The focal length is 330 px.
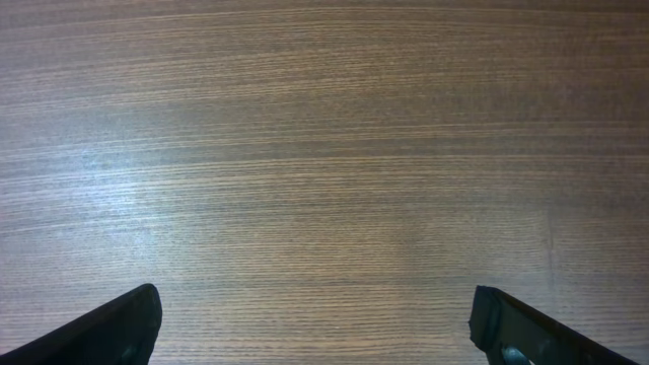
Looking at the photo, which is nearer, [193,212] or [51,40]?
[193,212]

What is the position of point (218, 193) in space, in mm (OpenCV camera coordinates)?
(-83, 9, 266)

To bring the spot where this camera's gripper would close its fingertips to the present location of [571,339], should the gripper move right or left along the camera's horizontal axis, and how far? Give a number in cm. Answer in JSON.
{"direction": "right", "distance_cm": 4.9}

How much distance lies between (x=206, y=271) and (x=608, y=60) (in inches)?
14.53

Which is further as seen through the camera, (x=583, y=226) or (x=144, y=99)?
(x=144, y=99)

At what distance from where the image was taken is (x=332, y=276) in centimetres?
25.4

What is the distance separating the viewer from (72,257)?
0.264 m

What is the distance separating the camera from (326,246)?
0.257 metres

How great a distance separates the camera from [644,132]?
0.850 feet

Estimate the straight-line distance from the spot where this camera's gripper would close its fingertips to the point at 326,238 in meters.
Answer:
0.163

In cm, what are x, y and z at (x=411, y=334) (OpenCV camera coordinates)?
(6.8, 11.4, 24.6)

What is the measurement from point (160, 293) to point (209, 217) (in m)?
0.070

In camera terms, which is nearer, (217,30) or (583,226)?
(583,226)

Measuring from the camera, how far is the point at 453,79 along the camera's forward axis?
27.1cm

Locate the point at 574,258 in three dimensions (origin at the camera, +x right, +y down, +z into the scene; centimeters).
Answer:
(19.3, 5.8, 24.8)

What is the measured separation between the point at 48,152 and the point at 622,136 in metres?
0.473

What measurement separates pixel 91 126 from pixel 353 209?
0.233m

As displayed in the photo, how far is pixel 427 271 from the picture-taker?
252mm

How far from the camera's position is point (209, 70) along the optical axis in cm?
28.1

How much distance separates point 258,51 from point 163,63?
0.272 feet

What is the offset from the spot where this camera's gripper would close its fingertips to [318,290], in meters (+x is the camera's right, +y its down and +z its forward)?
(-0.002, 0.049, 0.158)

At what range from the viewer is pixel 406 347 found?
0.803 ft

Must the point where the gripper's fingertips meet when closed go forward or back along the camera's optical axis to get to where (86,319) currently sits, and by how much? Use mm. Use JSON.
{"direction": "back", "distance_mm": 26}

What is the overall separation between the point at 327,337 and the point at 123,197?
0.652 feet

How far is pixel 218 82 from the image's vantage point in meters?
0.279
